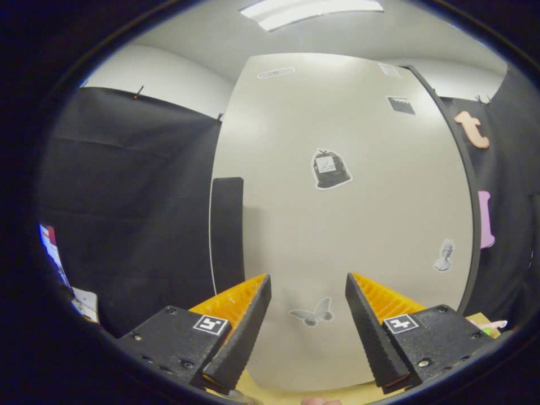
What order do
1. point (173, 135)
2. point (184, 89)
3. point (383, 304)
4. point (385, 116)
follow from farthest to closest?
point (184, 89) > point (173, 135) > point (385, 116) > point (383, 304)

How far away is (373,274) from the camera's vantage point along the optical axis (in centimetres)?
20.0

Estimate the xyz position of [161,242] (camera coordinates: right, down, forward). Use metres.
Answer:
(-0.596, 0.229, 0.830)

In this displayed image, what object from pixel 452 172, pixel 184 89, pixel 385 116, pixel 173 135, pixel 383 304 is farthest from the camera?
pixel 184 89

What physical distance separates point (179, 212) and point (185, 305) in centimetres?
58.1

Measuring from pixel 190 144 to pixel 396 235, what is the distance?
3.906ft

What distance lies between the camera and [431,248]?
0.576 feet

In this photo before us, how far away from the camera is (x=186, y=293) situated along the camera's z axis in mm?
802

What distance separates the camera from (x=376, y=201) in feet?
0.727

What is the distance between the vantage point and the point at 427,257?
0.574ft

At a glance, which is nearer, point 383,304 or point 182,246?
point 383,304

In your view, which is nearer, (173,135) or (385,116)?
(385,116)

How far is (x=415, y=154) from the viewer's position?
209mm

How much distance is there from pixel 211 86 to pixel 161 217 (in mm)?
1523

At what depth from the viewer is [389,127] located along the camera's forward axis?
233 mm

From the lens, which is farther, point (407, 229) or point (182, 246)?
point (182, 246)

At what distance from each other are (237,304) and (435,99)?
495 millimetres

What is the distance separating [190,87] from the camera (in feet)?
4.147

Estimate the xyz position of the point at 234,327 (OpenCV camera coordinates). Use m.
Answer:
(-0.024, 0.079, 0.079)

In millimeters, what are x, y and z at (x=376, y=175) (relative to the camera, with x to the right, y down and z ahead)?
(154, -47, 229)

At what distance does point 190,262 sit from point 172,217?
0.293 meters

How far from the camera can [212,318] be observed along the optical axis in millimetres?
78
